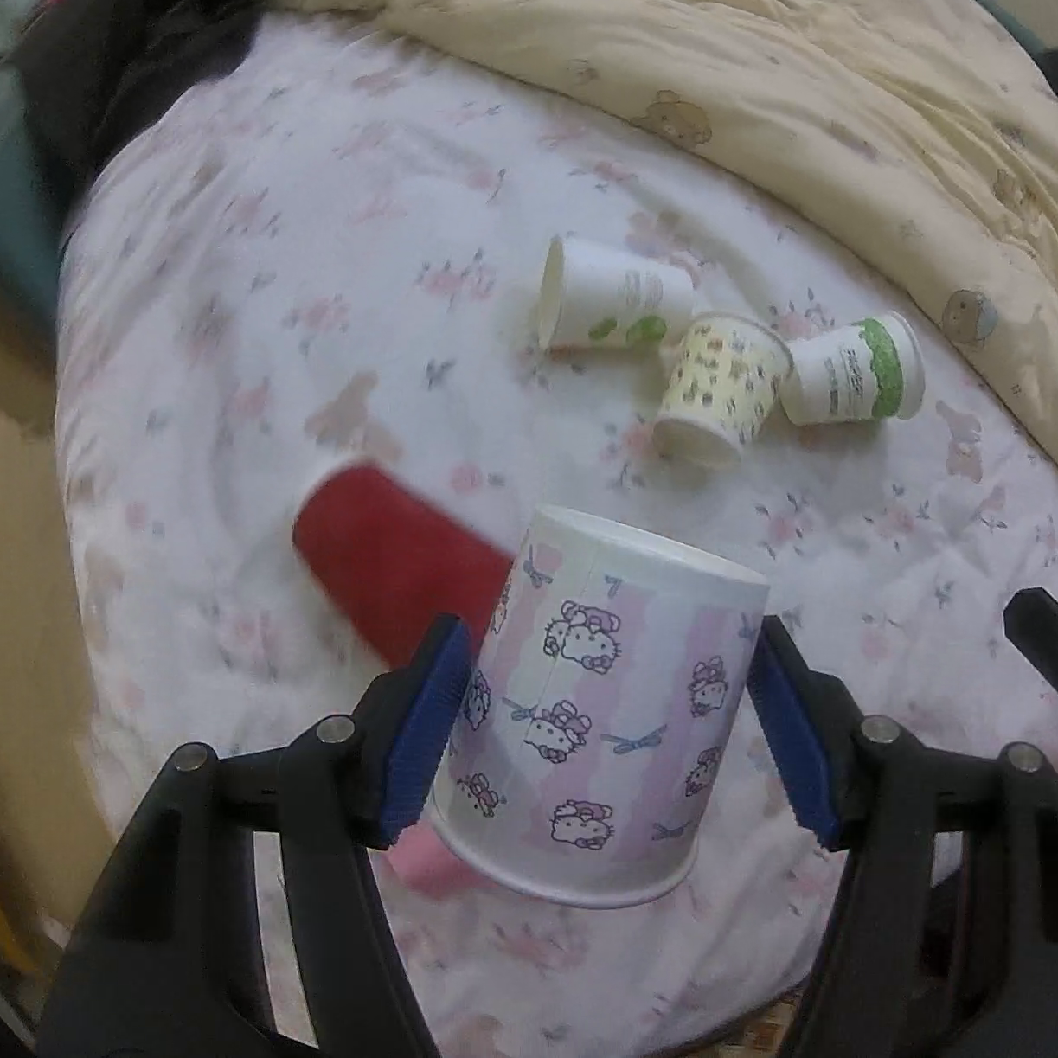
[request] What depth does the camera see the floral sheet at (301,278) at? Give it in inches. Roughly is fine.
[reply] Around 12 inches.
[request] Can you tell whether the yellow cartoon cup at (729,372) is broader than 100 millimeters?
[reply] No.
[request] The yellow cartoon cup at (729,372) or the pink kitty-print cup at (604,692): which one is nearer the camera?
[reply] The pink kitty-print cup.
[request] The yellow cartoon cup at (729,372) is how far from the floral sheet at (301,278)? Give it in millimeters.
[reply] Around 283 millimeters.
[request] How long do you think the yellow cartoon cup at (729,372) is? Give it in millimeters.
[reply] Around 85 millimeters.
